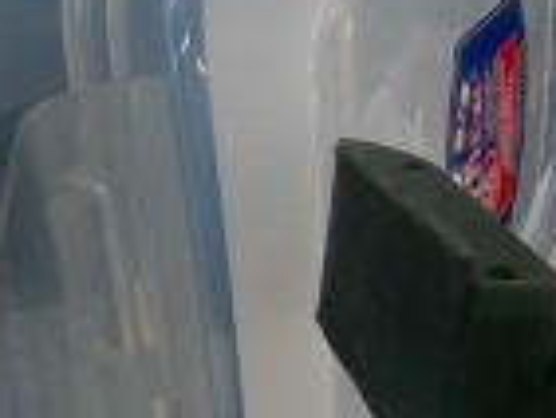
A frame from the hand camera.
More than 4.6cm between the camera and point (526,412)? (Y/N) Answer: Y.
